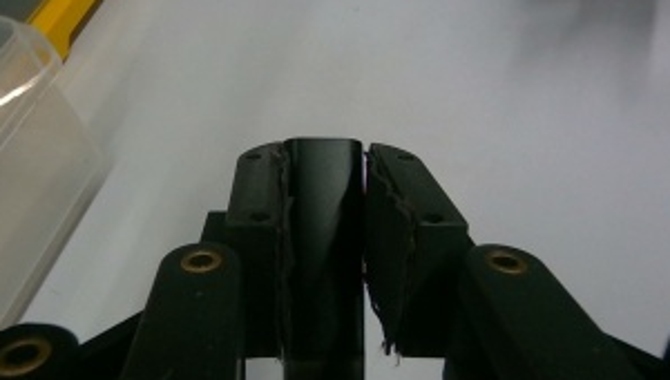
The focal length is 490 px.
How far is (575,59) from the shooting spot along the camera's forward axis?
0.896ft

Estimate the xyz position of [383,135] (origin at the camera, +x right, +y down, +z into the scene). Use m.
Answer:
(0.023, -0.028, 0.249)

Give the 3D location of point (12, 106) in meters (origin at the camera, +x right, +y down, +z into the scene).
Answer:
(-0.103, -0.027, 0.143)

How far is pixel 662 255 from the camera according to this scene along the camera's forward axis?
8.89 inches

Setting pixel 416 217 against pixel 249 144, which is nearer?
pixel 416 217

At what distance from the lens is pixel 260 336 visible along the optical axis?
80 millimetres

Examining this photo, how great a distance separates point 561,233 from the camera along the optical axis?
0.228m

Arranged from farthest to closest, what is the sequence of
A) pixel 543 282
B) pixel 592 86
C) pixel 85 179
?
pixel 592 86, pixel 85 179, pixel 543 282

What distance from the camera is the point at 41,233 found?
0.659ft

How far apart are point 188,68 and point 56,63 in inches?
4.42

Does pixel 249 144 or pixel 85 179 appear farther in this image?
pixel 249 144

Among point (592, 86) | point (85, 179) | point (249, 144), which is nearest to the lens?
point (85, 179)

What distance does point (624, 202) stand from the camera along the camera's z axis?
0.237 m

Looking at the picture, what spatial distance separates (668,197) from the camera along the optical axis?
0.238 metres

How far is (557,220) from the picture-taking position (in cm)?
23.1

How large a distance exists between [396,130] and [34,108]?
6.47 inches

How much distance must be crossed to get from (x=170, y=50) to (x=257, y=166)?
210mm

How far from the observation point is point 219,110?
25.3 centimetres

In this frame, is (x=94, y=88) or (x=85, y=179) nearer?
(x=85, y=179)

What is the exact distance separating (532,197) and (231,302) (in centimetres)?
20.2

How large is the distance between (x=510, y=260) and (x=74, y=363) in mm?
62

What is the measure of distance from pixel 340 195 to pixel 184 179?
159 millimetres

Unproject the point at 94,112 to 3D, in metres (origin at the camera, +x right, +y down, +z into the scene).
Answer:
(-0.132, -0.042, 0.251)
